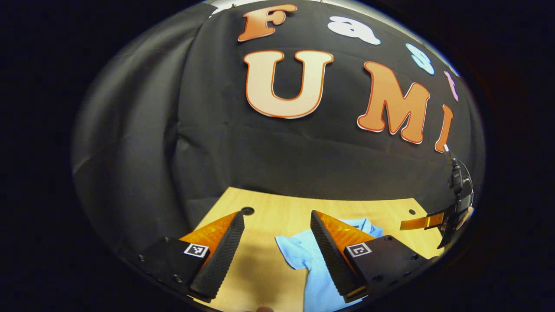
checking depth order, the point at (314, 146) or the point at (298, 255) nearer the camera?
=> point at (298, 255)
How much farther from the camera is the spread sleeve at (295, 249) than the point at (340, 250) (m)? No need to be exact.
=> 0.27
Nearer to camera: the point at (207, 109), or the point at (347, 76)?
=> point at (347, 76)
